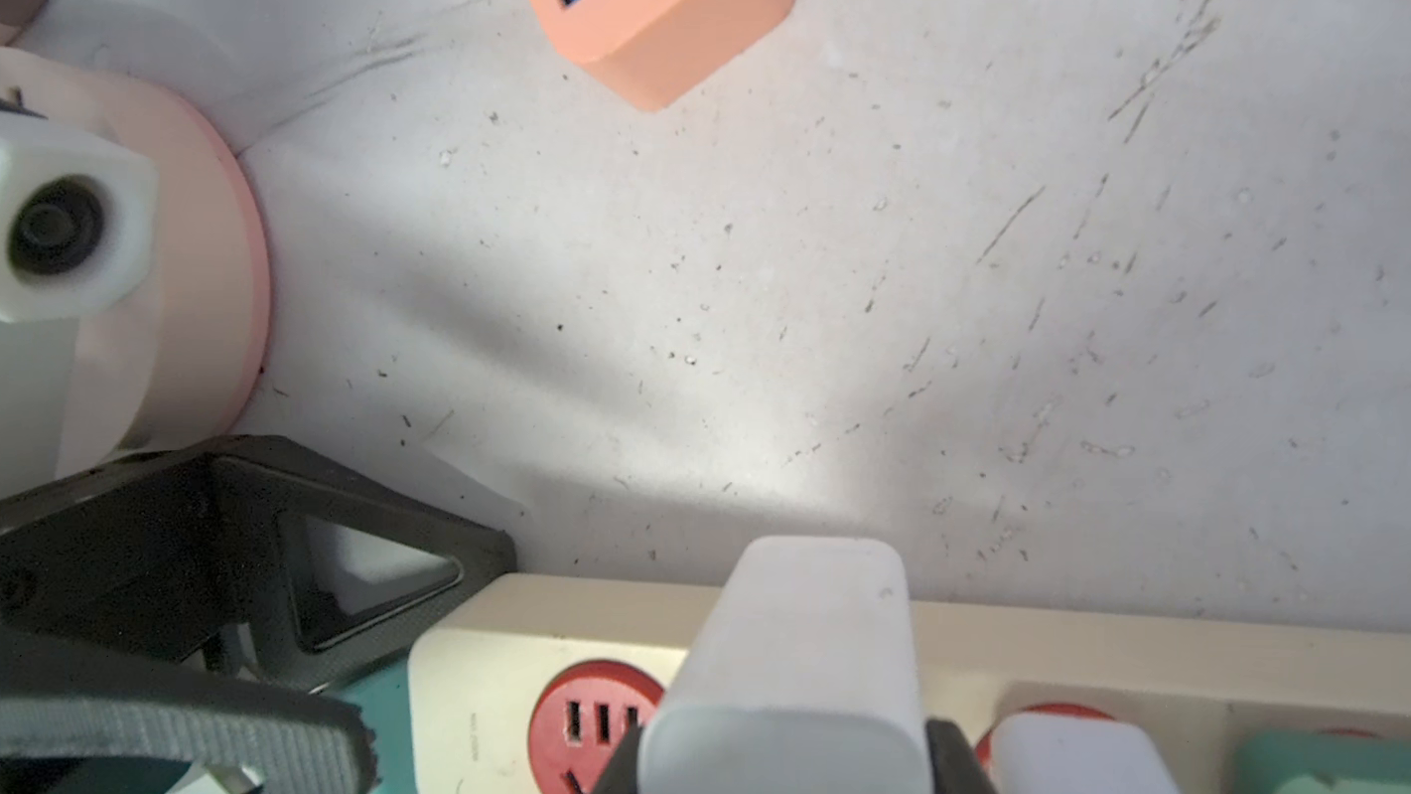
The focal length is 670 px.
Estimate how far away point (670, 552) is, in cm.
17.1
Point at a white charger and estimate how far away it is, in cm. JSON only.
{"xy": [785, 777], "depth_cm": 7.2}
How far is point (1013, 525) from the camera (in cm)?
15.1
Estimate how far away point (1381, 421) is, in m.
0.13
